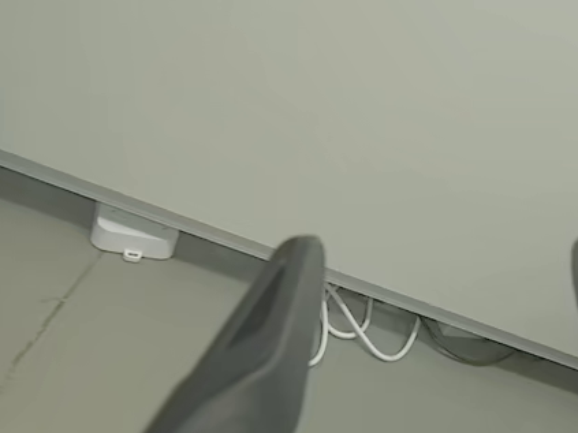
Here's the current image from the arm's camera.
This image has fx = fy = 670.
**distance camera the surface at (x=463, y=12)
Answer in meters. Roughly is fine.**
0.64 m

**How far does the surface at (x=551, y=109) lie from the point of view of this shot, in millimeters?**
670 mm

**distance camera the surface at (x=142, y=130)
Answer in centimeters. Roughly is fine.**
78 cm

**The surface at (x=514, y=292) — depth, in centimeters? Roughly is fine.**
81 cm

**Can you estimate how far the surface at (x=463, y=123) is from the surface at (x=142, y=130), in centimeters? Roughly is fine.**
35 cm

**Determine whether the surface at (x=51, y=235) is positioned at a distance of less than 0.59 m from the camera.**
No

